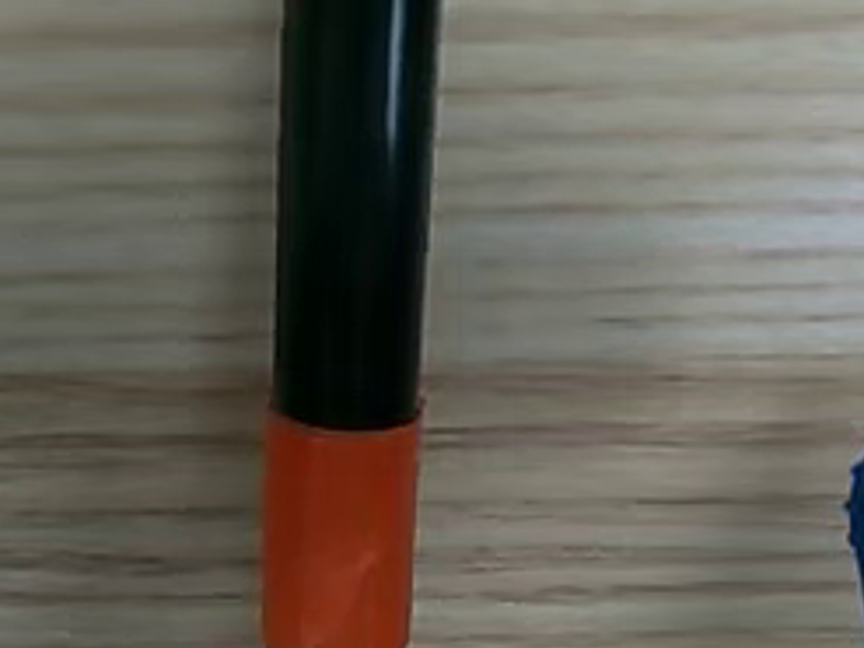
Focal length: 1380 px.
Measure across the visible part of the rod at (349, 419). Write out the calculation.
Physical span ~ 1.2 cm
Edge pixels: (270, 417), (417, 421)
Span in the image = sqrt((417 - 270)**2 + (421 - 417)**2) = 147 px
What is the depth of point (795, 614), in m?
0.158
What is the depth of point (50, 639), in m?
0.148
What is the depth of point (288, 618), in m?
0.117
